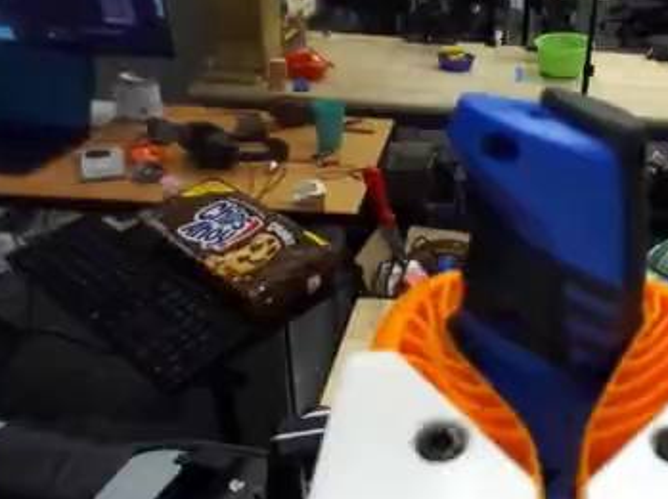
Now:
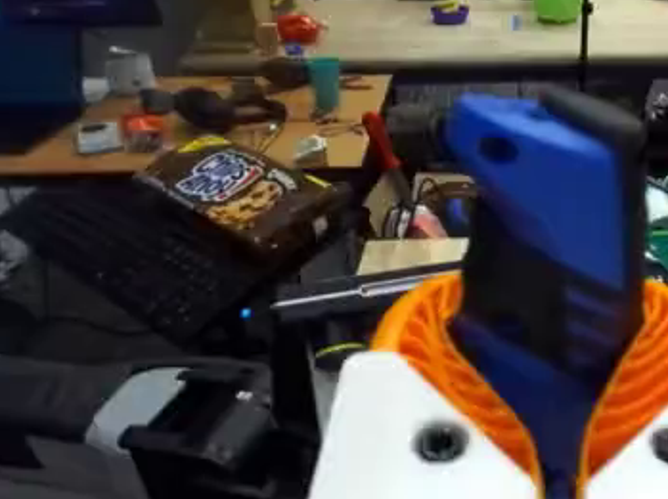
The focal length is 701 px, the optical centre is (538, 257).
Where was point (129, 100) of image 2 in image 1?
[134, 126]
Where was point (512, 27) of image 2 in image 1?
[514, 79]
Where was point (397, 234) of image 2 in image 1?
[387, 289]
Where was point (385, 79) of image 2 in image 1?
[387, 124]
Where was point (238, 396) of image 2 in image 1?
[231, 486]
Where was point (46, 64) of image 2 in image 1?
[57, 86]
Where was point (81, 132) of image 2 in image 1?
[84, 157]
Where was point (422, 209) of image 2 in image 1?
[413, 264]
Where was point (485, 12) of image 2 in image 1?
[489, 61]
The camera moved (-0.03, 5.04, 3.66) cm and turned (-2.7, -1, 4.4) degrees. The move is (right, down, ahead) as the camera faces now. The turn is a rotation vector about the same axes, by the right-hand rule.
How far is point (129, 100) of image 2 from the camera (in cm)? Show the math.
In image 1: (134, 126)
Lens distortion: small
With the camera's turn undone = (134, 126) rotated by (2.7, 1, -4.4) degrees = (137, 124)
Parallax in y = 124 − 100 = 24 px
Pixels from centre = 124 − 257 = -133 px
Depth = (focal length × move down − pixels from centre × move ahead) / parallax = (701 × 5.04 − (-133) × 3.66) / 24 = (3533.04 − (-486.78)) / 24 = 4019.82 / 24 = 167.5 cm
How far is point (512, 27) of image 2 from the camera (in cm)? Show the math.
In image 1: (514, 79)
Lens distortion: small
With the camera's turn undone = (514, 79) rotated by (2.7, 1, -4.4) degrees = (511, 45)
Parallax in y = 45 − 27 = 18 px
Pixels from centre = 45 − 257 = -212 px
Depth = (focal length × move down − pixels from centre × move ahead) / parallax = (701 × 5.04 − (-212) × 3.66) / 18 = (3533.04 − (-775.92)) / 18 = 4308.96 / 18 = 239.4 cm
